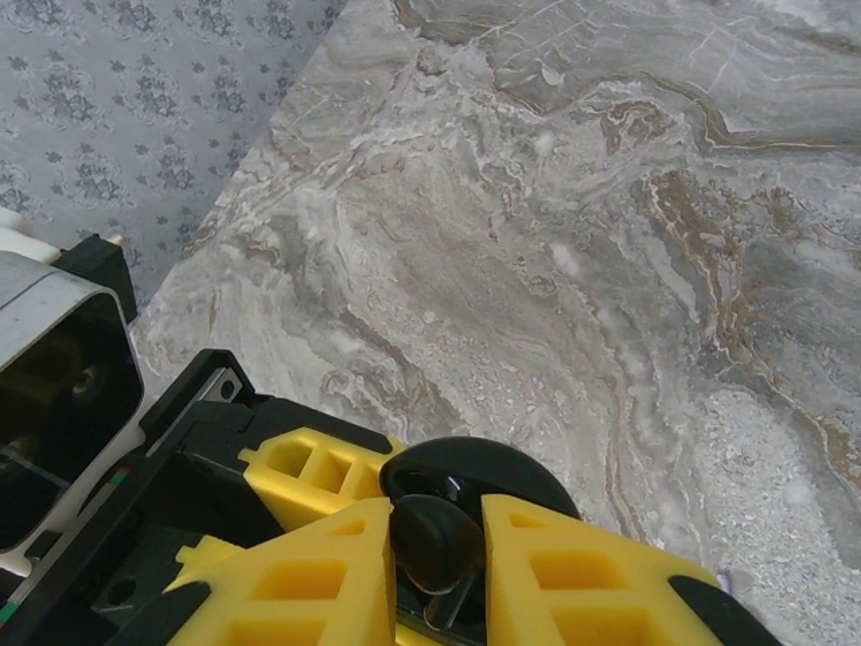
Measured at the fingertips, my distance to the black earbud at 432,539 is 0.9 centimetres.
